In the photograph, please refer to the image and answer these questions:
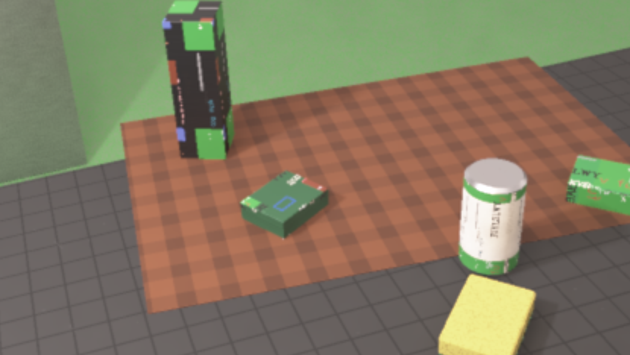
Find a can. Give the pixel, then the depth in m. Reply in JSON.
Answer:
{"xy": [492, 216], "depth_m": 0.960}

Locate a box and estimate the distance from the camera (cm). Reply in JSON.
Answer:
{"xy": [607, 185], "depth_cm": 110.2}

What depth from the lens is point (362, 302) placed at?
98.1 centimetres

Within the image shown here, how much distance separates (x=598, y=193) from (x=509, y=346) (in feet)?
0.997

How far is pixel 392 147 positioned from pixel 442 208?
15.4 cm

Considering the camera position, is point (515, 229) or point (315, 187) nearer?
point (515, 229)

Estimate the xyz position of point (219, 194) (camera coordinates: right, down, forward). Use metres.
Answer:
(-0.129, 0.024, 1.155)

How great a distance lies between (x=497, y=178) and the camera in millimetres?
959

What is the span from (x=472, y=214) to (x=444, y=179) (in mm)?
202

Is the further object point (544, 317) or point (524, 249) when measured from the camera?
point (524, 249)

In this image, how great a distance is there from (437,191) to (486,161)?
0.557 ft

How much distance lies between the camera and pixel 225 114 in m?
1.210

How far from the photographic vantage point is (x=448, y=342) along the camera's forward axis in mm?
893

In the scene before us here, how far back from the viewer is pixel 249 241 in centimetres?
107.1

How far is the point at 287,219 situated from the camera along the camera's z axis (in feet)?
3.492

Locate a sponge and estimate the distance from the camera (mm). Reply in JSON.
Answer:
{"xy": [488, 326], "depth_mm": 908}

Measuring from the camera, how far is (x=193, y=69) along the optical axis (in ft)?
3.755

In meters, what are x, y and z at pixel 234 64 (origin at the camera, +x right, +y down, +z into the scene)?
(-0.273, -0.384, 2.882)

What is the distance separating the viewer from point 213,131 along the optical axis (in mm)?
1199
